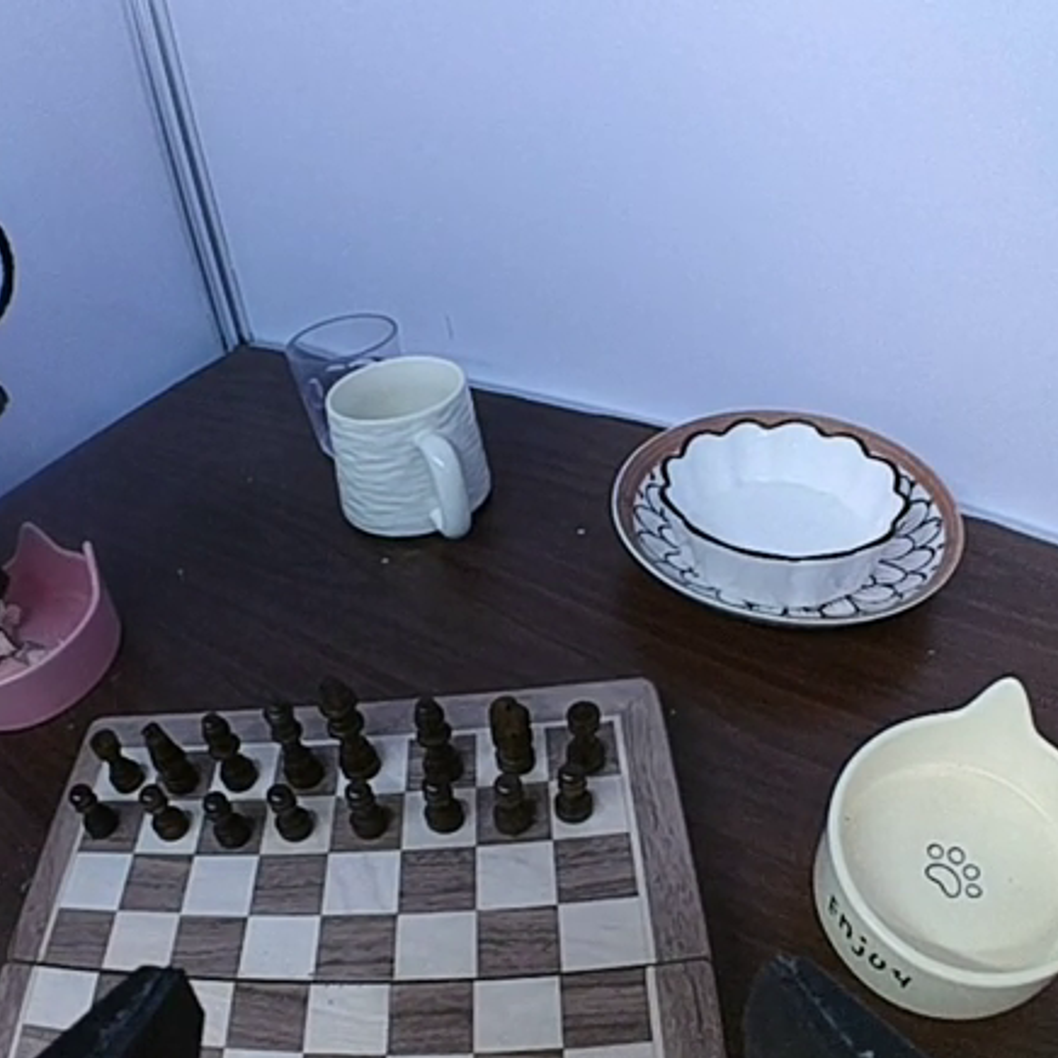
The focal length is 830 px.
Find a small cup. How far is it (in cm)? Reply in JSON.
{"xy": [413, 474], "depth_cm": 49.8}
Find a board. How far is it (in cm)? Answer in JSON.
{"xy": [413, 983], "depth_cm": 27.4}
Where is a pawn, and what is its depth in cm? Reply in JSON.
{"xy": [100, 818], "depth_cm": 33.9}
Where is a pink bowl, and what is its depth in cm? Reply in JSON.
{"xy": [52, 581], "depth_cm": 50.8}
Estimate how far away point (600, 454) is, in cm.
57.8
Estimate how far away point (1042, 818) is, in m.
0.285
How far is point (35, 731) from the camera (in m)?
0.436
